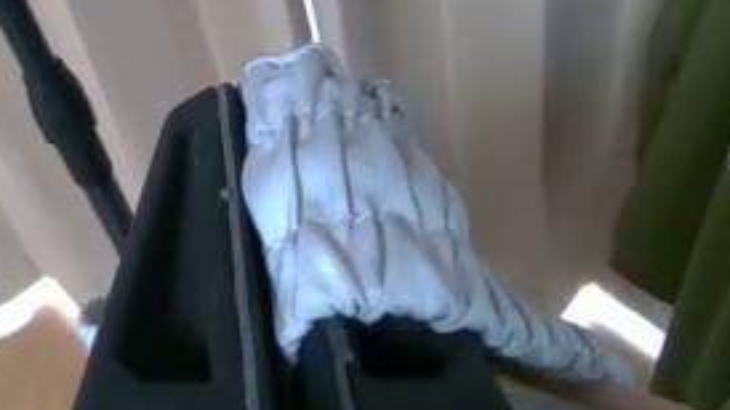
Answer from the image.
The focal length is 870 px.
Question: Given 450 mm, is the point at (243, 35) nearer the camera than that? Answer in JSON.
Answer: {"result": false}

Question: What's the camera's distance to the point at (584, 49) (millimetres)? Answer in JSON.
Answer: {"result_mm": 807}

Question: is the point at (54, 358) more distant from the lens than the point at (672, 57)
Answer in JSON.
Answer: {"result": true}

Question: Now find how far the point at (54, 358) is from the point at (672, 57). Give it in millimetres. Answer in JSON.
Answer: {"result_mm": 950}

